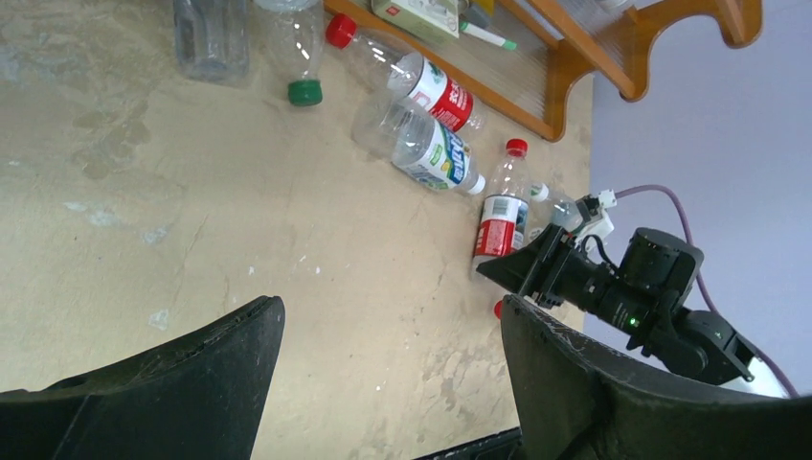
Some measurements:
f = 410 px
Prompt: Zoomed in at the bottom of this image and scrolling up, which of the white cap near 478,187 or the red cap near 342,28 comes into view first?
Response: the white cap

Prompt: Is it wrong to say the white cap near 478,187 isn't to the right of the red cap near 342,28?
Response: yes

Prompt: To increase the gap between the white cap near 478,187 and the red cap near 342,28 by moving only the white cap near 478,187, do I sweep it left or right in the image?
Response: right

